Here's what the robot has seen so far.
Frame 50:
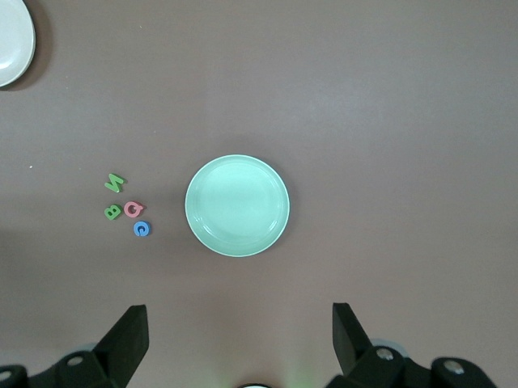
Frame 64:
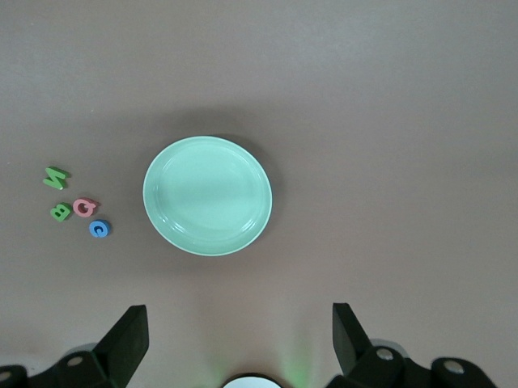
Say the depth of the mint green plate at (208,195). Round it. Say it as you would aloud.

Fifty centimetres

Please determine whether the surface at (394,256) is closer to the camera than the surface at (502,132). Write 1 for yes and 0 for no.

0

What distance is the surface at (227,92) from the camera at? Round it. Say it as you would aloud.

Forty-five centimetres

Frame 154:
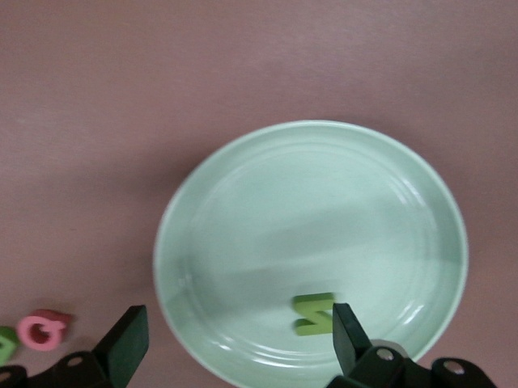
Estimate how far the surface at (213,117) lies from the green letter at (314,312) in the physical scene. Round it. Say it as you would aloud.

Fifteen centimetres

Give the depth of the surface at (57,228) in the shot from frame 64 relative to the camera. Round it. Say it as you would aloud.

Fifty-four centimetres

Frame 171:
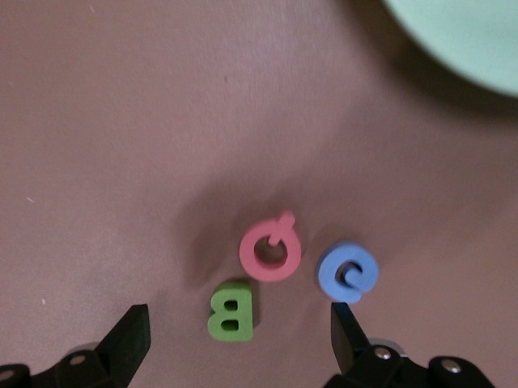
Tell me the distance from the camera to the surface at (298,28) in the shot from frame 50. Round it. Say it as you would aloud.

Fifty-six centimetres

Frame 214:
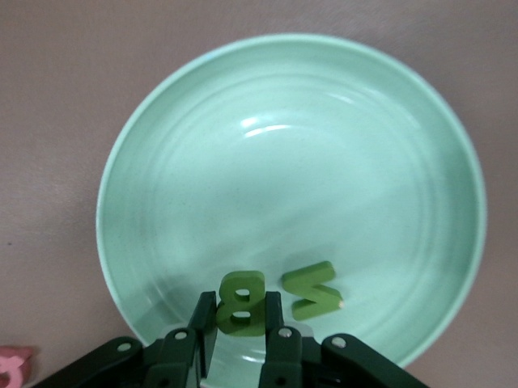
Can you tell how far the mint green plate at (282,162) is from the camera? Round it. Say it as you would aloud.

Eighteen centimetres

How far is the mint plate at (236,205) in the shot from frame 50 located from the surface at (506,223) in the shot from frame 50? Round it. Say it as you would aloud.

Fifty-three centimetres

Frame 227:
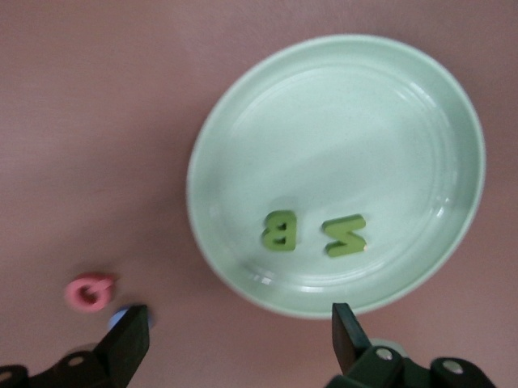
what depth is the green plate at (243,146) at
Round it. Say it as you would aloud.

Twenty-two centimetres

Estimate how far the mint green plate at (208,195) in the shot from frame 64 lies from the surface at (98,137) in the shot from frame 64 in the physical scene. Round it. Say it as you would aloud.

Nineteen centimetres

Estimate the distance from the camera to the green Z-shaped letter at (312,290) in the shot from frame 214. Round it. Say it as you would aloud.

Nineteen centimetres

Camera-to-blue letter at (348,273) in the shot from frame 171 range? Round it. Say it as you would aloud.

Seventeen centimetres

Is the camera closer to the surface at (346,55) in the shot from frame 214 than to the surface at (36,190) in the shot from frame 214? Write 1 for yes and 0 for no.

1

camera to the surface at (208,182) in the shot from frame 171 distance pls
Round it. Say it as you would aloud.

Seventeen centimetres

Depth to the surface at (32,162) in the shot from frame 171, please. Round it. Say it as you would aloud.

Seventeen centimetres

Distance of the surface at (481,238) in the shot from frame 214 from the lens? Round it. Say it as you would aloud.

Sixteen centimetres

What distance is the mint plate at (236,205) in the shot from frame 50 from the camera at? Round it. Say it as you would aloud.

Sixty-two centimetres

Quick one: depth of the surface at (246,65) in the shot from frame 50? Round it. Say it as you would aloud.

Fifty-eight centimetres

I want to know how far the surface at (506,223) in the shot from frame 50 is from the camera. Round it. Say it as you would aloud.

Sixty-one centimetres

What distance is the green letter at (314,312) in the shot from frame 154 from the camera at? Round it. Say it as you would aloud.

Twenty-three centimetres

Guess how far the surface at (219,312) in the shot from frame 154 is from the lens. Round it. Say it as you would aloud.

Twenty-three centimetres

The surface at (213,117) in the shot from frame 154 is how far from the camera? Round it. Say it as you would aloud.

Twenty centimetres

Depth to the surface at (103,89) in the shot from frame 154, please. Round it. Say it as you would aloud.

Twenty centimetres

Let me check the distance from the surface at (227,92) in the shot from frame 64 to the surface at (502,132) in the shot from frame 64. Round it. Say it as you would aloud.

Forty-one centimetres

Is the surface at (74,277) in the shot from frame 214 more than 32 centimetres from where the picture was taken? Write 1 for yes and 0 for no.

0

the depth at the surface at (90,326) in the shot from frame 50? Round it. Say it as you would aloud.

Sixty-eight centimetres

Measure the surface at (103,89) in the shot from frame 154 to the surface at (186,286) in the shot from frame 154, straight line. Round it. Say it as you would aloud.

Fourteen centimetres

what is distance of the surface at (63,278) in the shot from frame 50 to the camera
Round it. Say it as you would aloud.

Sixty-six centimetres

